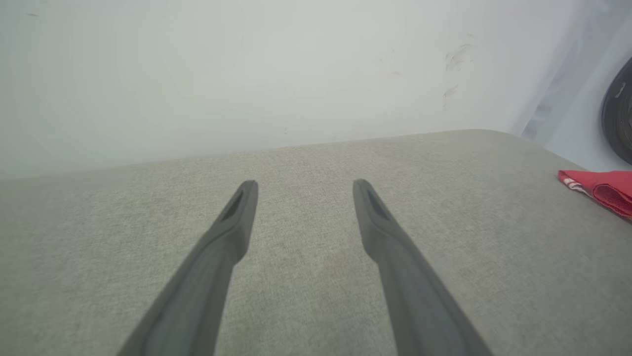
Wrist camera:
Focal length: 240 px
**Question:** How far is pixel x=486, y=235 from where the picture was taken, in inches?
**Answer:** Maybe 8.9 inches.

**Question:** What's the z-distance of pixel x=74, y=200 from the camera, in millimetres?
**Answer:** It's about 239 millimetres away.

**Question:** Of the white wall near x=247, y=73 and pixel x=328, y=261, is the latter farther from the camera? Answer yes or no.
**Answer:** no

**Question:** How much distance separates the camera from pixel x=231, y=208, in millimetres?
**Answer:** It's roughly 87 millimetres from the lens.

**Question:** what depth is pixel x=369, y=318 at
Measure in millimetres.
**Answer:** I'd estimate 157 millimetres.

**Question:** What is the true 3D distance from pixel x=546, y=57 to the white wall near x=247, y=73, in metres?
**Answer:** My estimate is 0.891 metres.

